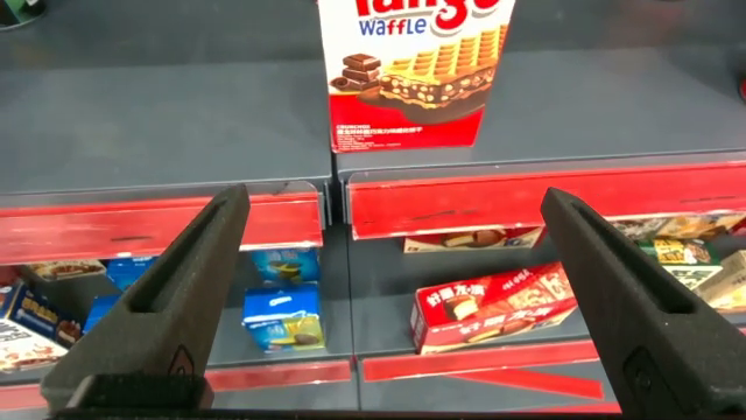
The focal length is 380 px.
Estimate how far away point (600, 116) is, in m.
0.279
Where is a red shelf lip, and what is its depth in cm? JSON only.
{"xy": [405, 208], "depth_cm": 25.0}
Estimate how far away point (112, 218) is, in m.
0.240
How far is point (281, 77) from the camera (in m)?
0.309
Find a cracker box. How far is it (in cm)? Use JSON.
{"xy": [413, 50], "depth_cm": 19.8}
